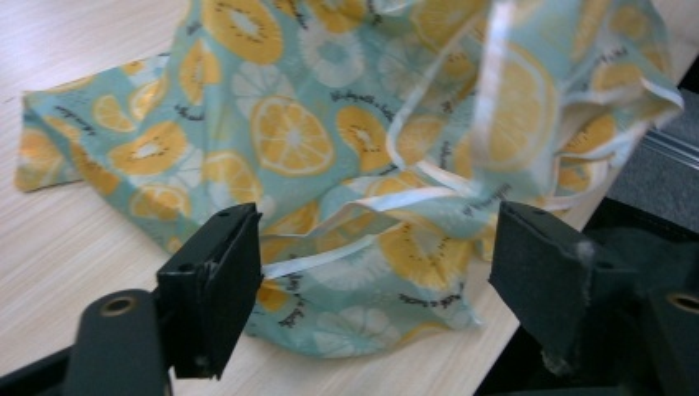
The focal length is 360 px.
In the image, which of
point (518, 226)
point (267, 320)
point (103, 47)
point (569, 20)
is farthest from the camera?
point (103, 47)

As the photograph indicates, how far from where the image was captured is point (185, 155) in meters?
0.200

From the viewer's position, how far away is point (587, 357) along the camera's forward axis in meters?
0.070

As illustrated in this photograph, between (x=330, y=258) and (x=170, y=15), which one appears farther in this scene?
(x=170, y=15)

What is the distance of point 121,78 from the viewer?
0.832ft

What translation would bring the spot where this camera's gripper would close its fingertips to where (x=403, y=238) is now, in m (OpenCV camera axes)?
(0.016, 0.012, 0.059)

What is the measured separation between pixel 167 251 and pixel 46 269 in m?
0.073

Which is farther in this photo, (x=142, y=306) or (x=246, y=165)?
(x=246, y=165)

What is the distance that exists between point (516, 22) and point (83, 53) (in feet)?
1.233

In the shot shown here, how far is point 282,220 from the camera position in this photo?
0.181m

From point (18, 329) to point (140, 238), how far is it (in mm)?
73

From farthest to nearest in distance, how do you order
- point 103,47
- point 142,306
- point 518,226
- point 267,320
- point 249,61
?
point 103,47 > point 249,61 > point 267,320 > point 518,226 > point 142,306

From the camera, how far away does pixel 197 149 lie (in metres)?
0.200

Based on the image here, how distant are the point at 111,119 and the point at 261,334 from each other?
0.172 metres

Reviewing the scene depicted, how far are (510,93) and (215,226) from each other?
121mm

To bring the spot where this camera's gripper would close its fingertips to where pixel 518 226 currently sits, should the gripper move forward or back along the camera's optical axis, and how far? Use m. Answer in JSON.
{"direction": "back", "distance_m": 0.026}

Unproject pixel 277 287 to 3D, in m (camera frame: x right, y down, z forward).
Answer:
(-0.033, 0.041, 0.164)

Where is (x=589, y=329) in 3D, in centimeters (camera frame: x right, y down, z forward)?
(4.6, 2.5, 6.8)

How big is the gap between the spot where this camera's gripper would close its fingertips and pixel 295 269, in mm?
66

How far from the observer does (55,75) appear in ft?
1.033

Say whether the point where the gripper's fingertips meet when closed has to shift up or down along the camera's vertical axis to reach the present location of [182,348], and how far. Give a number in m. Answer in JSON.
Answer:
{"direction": "down", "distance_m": 0.022}

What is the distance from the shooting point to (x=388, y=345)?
17.9cm

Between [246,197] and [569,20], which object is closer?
[569,20]

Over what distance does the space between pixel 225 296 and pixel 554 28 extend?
0.495ft

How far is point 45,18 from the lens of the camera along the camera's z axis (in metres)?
0.369

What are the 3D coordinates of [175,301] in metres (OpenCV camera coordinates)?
(-0.033, 0.020, 0.068)

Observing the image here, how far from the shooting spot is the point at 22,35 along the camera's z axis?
1.160 ft
